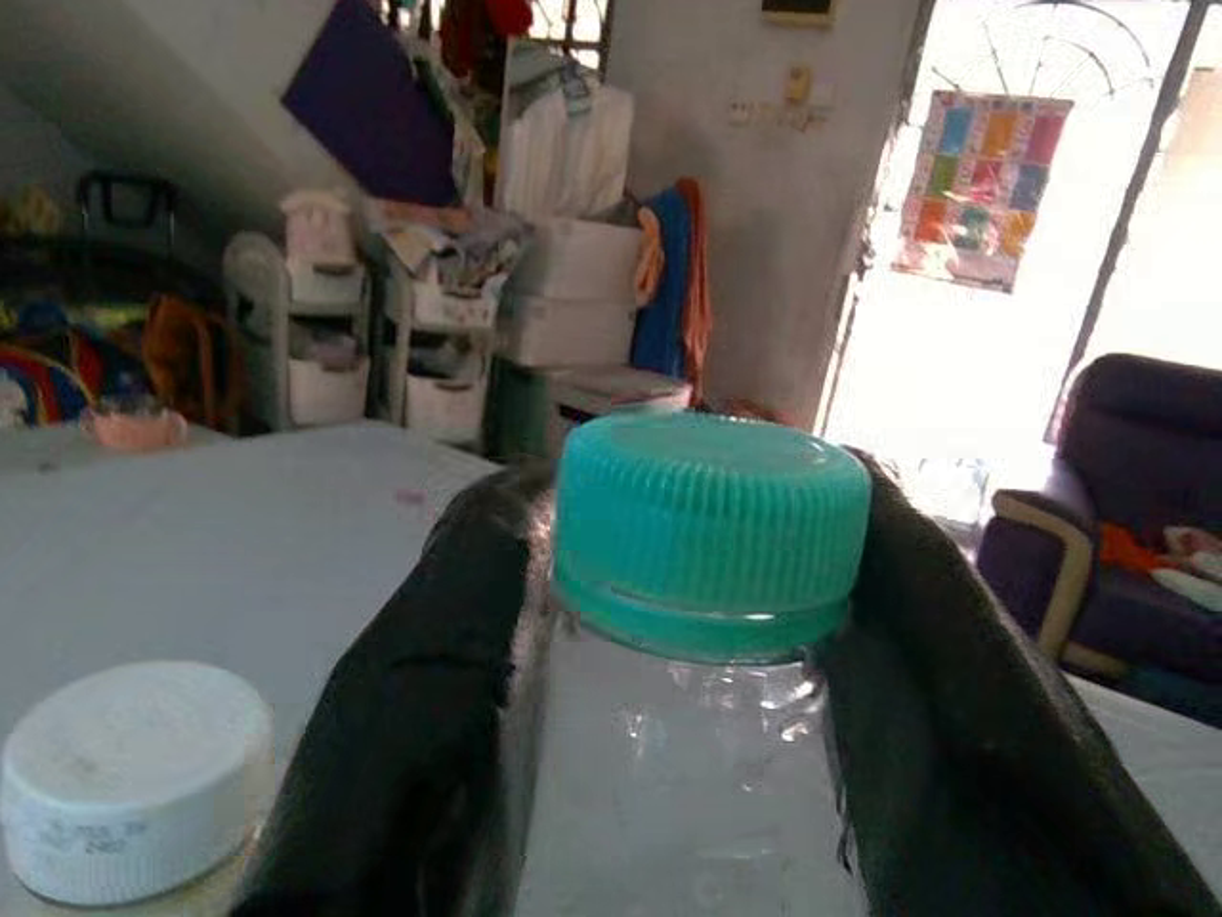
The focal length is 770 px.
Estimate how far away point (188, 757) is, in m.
0.116
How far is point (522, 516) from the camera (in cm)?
7.6
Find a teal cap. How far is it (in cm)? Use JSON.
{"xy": [711, 533], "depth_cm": 6.4}
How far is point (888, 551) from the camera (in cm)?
7.2
